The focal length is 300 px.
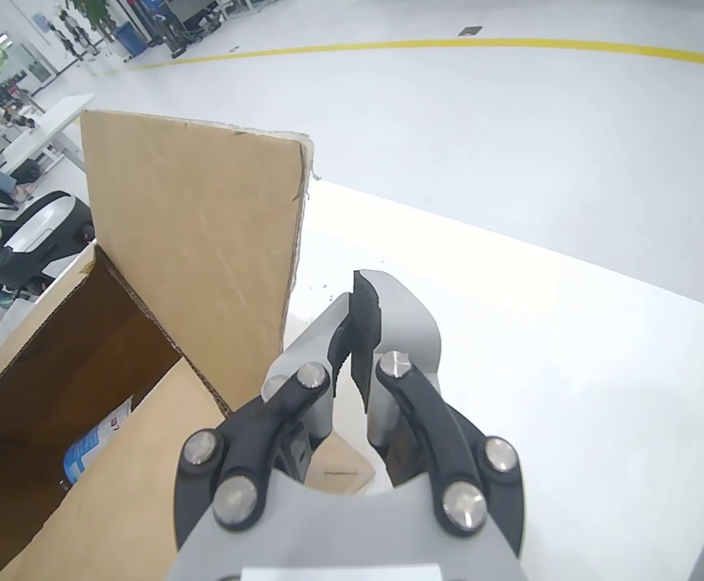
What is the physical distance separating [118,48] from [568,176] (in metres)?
7.045

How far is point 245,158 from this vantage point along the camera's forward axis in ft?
0.330

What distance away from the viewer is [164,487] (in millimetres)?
144

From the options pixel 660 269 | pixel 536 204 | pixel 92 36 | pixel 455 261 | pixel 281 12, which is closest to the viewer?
pixel 455 261

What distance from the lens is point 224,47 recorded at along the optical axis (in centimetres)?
347.4

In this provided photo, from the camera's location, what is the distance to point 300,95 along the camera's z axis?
210.7 cm

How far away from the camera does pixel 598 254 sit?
89.4 centimetres

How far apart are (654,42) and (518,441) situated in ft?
6.954

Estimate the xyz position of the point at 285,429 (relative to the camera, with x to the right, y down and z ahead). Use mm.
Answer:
(-16, 33, 71)

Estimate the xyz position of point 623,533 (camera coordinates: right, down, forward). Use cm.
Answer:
(18.0, 16.1, 17.6)

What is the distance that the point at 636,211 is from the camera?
36.04 inches

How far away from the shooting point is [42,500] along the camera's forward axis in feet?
0.865

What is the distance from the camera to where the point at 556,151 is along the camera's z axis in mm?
1140

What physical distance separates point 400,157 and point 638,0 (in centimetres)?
172.7

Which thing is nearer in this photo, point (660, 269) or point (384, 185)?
point (660, 269)

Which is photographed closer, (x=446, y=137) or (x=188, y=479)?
(x=188, y=479)

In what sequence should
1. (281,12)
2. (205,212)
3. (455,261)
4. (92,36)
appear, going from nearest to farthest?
(205,212) → (455,261) → (281,12) → (92,36)

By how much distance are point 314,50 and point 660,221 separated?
106.63 inches

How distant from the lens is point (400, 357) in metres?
0.087

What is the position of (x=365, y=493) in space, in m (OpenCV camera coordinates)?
(0.009, 0.167, 0.242)

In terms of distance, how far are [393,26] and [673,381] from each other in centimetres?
289.9

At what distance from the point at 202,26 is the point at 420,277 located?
5.699 metres

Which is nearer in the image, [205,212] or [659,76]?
[205,212]
